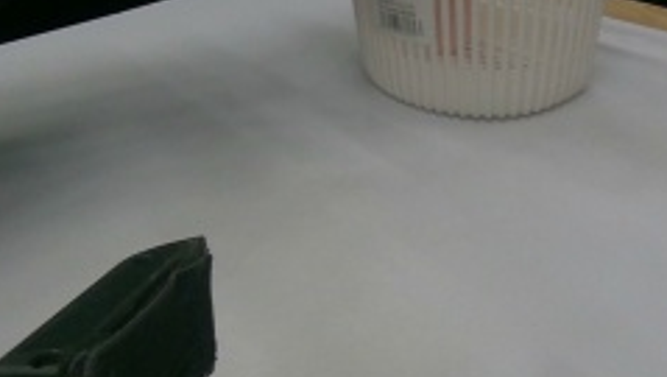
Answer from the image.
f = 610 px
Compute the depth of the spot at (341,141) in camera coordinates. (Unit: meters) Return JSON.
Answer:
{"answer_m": 0.341}
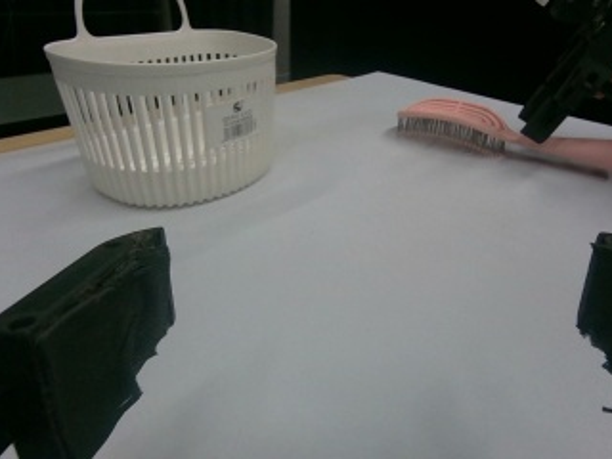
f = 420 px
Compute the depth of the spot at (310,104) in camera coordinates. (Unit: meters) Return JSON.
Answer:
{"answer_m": 0.552}
